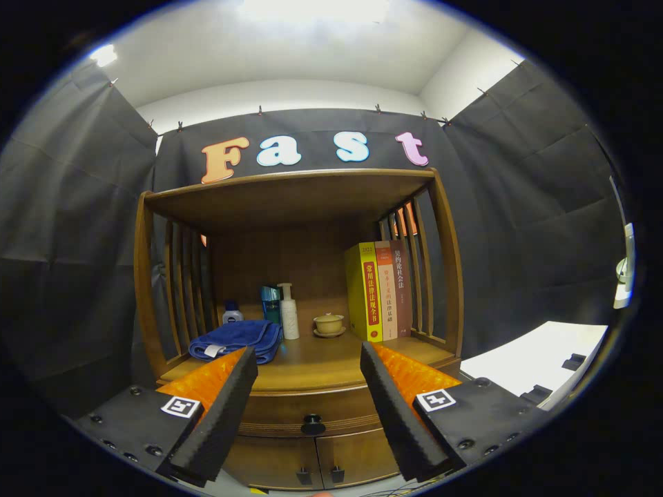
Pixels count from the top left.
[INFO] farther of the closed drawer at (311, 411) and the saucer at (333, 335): The saucer
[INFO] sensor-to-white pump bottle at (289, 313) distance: 0.587 metres
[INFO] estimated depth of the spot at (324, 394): 0.283 metres
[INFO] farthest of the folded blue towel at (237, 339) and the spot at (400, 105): The spot at (400, 105)
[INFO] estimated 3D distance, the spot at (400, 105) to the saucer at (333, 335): 1.938 metres
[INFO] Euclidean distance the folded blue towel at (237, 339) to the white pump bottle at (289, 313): 0.202 metres
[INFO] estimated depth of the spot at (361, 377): 0.316 metres
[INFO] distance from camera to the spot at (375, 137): 1.253 metres
